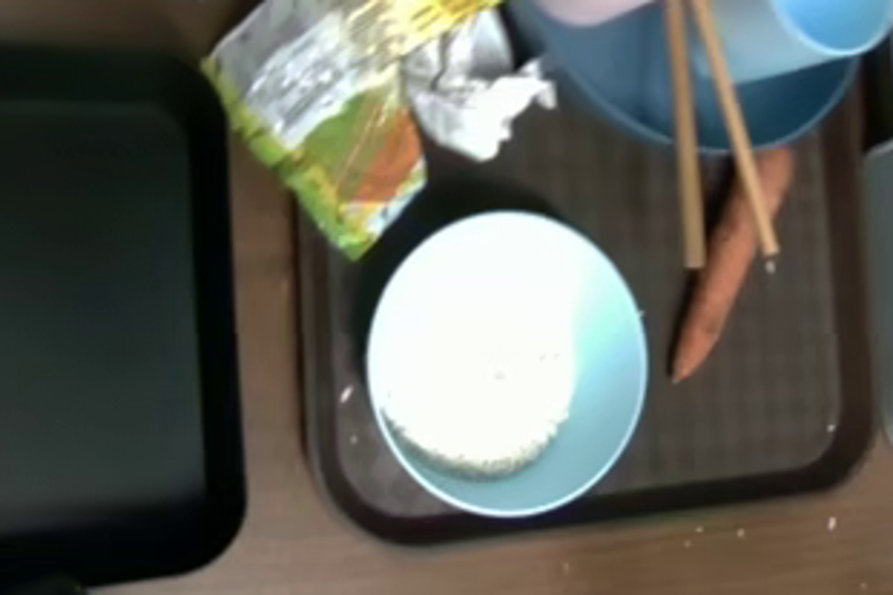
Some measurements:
Prompt: Which side of the image, left or right, is farther from the carrot?
Response: left

Prompt: The carrot should sit in the middle of the final image. Trimming is not allowed, only adding canvas: which side, left or right?
Response: right

